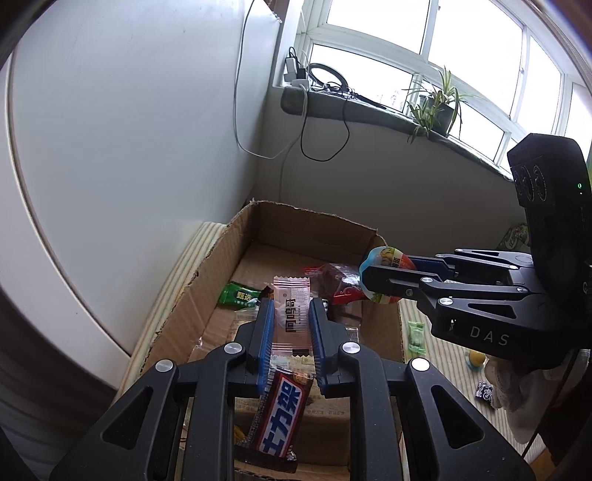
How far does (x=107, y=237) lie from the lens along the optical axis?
131 millimetres

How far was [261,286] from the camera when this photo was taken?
0.813 ft

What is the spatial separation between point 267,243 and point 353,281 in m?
0.13

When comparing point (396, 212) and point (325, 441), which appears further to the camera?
point (396, 212)

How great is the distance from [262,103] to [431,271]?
57.3cm

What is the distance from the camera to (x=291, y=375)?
0.12 metres

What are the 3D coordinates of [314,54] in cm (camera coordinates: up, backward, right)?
(110.9, -96.7, 13.0)

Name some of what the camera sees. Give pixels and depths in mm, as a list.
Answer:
- green candy (416, 335): 226 mm
- pale pink wrapper (291, 309): 122 mm
- brown chocolate bar (279, 418): 107 mm

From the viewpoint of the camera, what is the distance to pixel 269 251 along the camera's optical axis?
0.29 meters

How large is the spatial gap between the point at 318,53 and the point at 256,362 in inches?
57.73

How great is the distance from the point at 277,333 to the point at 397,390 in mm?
69

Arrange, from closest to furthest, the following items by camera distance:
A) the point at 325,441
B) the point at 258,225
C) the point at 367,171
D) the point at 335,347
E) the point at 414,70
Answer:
1. the point at 335,347
2. the point at 325,441
3. the point at 258,225
4. the point at 367,171
5. the point at 414,70

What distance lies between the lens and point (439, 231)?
725 millimetres

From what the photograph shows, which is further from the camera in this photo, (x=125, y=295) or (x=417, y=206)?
(x=417, y=206)

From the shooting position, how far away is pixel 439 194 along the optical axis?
2.105ft

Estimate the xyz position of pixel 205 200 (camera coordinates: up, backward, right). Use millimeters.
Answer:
(70, -332, -134)

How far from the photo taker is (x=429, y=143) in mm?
547

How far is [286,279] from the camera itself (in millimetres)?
135
